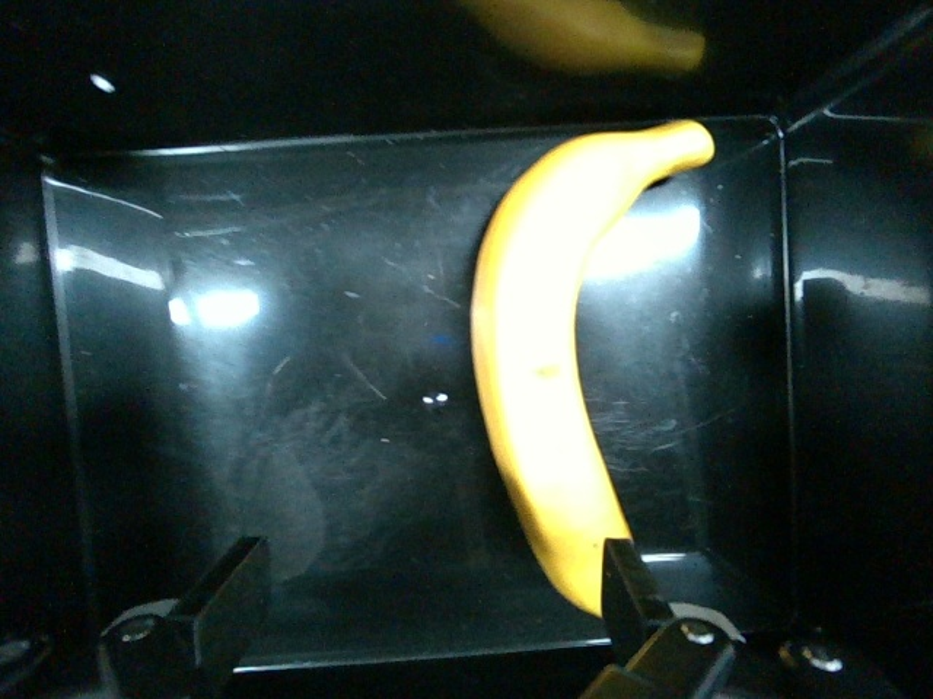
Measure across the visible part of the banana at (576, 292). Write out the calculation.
True span ≈ 15.0 cm
Edges: (525, 534), (611, 132)
Span in pixels = sqrt((611 - 525)^2 + (534 - 132)^2) = 411 px
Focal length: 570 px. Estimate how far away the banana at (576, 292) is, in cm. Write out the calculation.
Depth = focal length * true span / span in pixels = 570 * 15.0 / 411 = 20.8 cm
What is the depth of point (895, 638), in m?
0.197
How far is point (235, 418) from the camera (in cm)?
23.1
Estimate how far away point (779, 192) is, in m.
0.233
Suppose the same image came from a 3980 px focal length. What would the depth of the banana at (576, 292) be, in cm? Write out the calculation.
Depth = focal length * true span / span in pixels = 3980 * 15.0 / 411 = 145.3 cm
